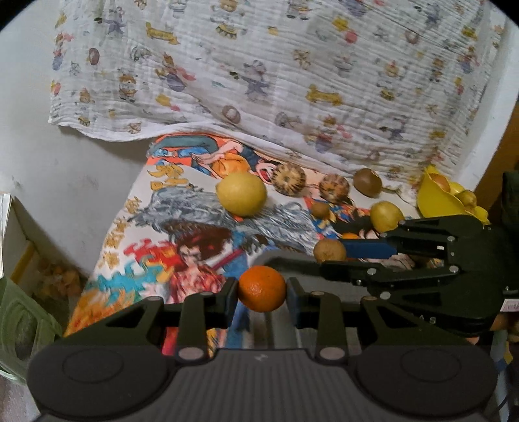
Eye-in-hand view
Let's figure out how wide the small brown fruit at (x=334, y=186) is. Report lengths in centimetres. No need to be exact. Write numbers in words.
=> five centimetres
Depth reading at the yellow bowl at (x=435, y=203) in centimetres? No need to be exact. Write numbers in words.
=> forty-two centimetres
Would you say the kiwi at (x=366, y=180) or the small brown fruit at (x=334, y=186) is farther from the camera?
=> the kiwi
